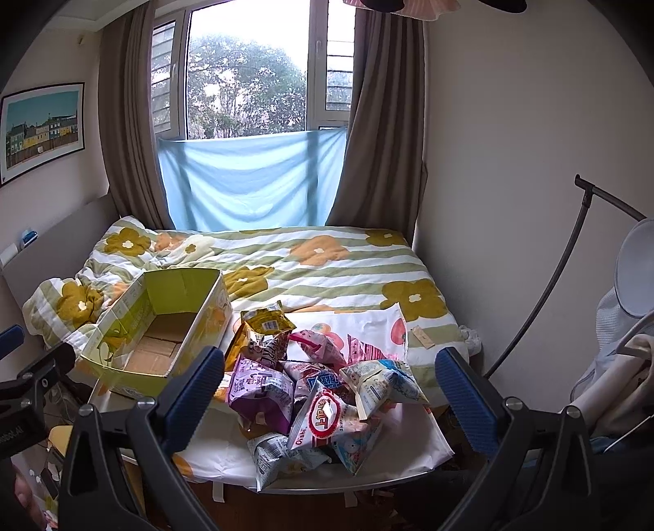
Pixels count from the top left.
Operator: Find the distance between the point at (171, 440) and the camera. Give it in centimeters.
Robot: 6.2 centimeters
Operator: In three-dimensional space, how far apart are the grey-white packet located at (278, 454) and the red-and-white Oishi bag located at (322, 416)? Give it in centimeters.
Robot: 8.2 centimeters
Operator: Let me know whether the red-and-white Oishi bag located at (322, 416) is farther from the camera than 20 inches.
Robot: No
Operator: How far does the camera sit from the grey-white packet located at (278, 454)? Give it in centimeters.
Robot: 26.6 centimeters
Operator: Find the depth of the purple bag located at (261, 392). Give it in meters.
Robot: 0.315 meters
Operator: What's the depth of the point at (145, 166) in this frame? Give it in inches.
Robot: 48.5 inches
